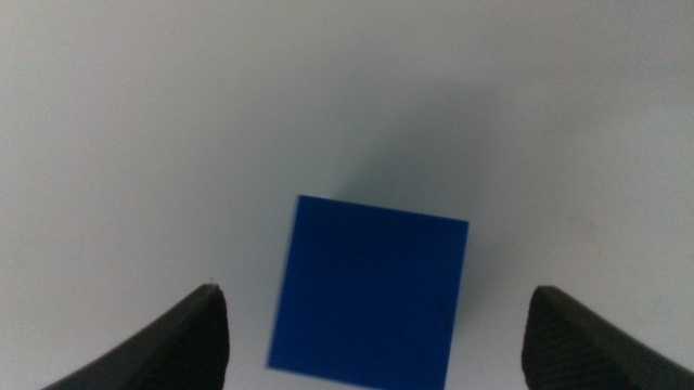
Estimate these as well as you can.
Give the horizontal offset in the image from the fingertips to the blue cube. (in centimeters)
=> right by 0.1 centimeters
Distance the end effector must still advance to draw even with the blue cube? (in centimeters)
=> 1.8 centimeters
